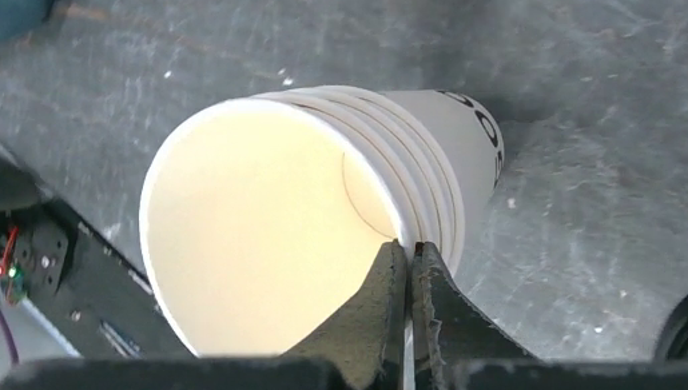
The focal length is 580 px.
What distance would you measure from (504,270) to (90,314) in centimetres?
38.3

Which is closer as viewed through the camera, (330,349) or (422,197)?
(330,349)

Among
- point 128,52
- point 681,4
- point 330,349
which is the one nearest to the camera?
point 330,349

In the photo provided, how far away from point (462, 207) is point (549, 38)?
0.14 m

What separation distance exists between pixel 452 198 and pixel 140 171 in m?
0.35

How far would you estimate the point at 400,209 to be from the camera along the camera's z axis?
14.0 centimetres

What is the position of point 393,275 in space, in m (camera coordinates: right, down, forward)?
(0.010, 0.016, 0.116)

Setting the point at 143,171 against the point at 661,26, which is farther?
the point at 143,171

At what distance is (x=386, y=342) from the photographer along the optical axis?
0.275 feet

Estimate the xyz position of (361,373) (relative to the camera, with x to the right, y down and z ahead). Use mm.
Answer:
(2, 22, 70)

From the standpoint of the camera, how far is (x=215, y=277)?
190mm

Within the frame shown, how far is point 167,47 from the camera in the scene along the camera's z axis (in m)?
0.43

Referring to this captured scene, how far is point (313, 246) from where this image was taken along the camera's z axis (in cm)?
21.4

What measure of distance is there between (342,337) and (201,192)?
109 mm

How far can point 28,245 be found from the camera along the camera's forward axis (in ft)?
1.83

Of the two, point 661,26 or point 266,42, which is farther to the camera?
point 266,42

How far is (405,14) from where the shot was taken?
12.57 inches

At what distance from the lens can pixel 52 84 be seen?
0.51 m

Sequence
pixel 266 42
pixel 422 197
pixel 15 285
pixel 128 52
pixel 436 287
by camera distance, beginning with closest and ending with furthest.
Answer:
pixel 436 287, pixel 422 197, pixel 266 42, pixel 128 52, pixel 15 285

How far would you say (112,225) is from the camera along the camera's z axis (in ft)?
1.64

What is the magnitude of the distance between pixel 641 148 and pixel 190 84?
30.3 centimetres

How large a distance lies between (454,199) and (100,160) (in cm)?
39.6

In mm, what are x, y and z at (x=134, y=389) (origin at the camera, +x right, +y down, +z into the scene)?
(-12, 11, 35)
